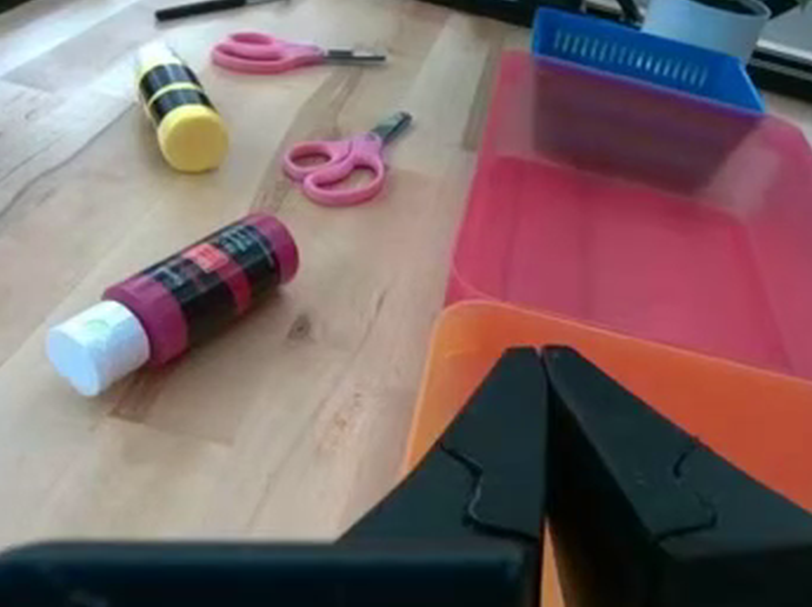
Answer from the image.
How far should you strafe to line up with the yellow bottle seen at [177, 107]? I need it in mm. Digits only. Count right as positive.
-159
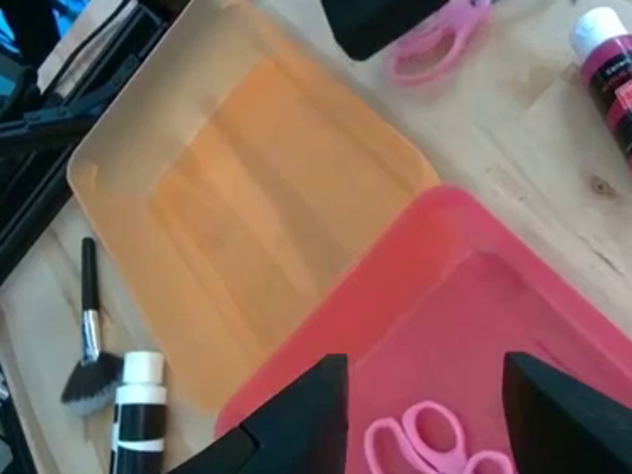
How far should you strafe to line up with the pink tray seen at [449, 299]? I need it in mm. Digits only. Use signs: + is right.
26
